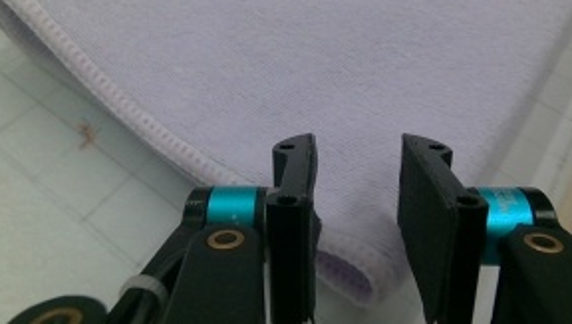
The spot at 424,191 — depth?
Answer: Depth: 3.4 in.
Is the spot at 149,20 in excess of 2.8 in from the lens?
Answer: Yes.
Tell me the distance from the viewpoint to the spot at 340,72.
Answer: Close to 6.5 in.
Work out how far the spot at 78,4 is from the camera's viewpoint.
Answer: 6.2 in from the camera.
